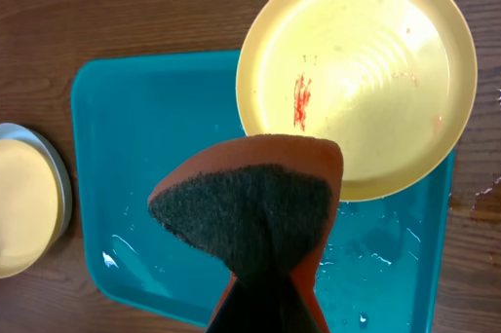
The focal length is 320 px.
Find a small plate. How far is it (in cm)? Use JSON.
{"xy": [7, 209], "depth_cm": 47.8}
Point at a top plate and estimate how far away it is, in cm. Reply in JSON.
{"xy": [356, 78], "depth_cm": 26.5}
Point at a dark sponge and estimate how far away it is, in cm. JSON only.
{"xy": [248, 212], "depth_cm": 8.3}
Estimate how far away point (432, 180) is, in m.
0.264
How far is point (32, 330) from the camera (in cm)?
52.6
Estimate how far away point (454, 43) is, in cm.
21.7
